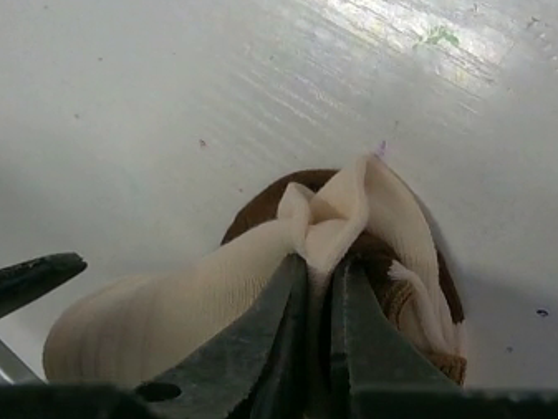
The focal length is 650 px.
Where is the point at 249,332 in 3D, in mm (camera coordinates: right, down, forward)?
(-4, 18, 99)

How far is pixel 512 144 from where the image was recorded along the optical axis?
130 mm

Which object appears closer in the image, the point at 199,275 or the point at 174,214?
the point at 199,275

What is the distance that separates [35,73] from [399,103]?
13.9 centimetres

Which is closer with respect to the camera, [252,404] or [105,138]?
[252,404]

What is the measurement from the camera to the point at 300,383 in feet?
0.336

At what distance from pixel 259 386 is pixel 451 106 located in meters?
0.082

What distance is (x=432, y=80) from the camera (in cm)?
13.6

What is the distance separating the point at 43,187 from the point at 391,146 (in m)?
0.148

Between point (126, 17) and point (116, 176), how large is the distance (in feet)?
0.173

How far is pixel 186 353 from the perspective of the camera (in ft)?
0.526

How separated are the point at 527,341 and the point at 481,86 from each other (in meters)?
0.059

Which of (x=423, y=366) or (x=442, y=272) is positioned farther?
(x=442, y=272)

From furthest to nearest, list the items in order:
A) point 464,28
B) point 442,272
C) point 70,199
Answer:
point 70,199, point 442,272, point 464,28

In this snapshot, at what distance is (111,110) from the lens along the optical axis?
0.680ft

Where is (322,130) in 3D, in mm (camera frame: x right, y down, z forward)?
(11, -20, 159)

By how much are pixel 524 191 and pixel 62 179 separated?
0.543ft

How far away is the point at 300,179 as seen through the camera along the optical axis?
0.553 ft

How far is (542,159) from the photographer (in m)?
0.127

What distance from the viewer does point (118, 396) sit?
3.7cm

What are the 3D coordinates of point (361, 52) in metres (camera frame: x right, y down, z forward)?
(0.019, -0.036, 0.145)

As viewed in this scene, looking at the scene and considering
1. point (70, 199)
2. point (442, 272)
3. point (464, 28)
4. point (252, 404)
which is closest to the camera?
point (252, 404)

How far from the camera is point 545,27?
118 mm
